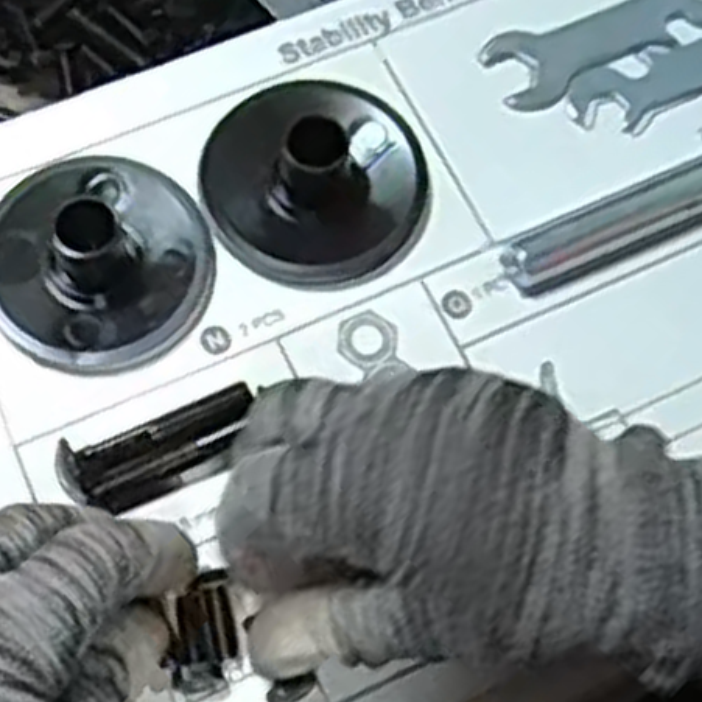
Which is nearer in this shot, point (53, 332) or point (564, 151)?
point (53, 332)

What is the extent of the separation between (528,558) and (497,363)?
10.4cm

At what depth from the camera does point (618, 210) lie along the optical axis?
1.340 feet

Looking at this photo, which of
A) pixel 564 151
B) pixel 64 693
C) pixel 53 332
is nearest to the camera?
pixel 64 693

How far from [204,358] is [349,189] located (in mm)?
73

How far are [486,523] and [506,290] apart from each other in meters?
0.119

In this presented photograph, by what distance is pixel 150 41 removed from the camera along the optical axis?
452mm

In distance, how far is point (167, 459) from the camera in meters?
0.353

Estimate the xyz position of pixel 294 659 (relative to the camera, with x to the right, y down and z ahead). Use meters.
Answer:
(-0.014, 0.077, 0.315)

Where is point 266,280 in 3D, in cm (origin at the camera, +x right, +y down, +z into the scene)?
(-2.7, -2.2, 38.7)

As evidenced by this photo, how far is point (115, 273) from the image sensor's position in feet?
1.253

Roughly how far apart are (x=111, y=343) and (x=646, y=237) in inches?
6.90

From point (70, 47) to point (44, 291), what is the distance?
0.114 m

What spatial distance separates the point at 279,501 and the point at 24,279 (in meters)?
0.133

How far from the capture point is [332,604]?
12.33 inches

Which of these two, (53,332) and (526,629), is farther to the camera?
(53,332)

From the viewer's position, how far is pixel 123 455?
35.2 cm

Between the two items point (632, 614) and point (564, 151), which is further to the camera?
point (564, 151)

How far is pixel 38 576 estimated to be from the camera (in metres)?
0.285

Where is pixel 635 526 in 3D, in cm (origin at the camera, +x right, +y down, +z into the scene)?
(6.5, 4.0, 29.1)

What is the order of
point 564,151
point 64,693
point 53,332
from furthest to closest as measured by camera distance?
point 564,151, point 53,332, point 64,693

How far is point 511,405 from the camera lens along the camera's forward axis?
1.027ft

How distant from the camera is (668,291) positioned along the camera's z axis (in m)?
0.402
